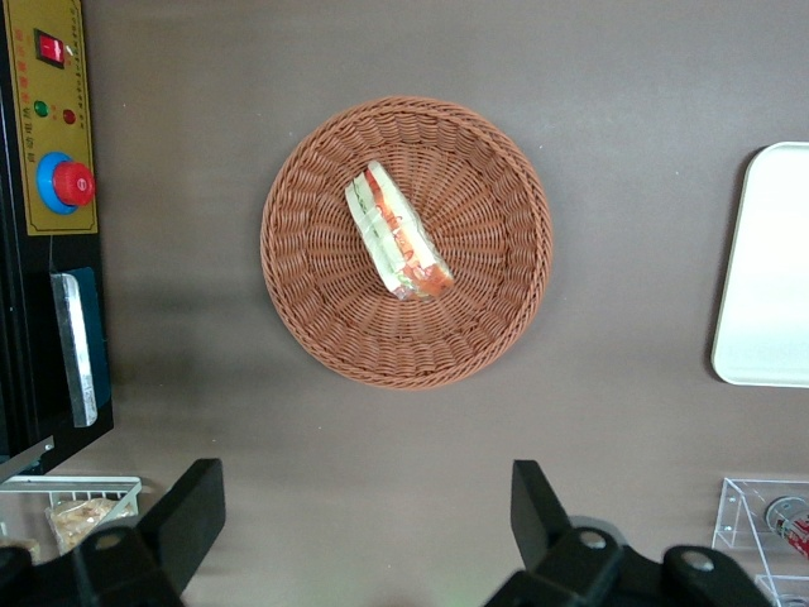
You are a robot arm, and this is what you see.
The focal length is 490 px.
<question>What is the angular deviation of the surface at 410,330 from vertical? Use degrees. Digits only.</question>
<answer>88</answer>
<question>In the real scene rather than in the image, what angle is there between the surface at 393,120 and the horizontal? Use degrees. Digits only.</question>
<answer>58</answer>
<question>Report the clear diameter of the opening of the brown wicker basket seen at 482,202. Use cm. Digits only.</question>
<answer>27</answer>
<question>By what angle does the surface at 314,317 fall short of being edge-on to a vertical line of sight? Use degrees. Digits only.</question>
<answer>33</answer>
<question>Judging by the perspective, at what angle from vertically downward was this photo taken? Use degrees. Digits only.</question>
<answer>12</answer>
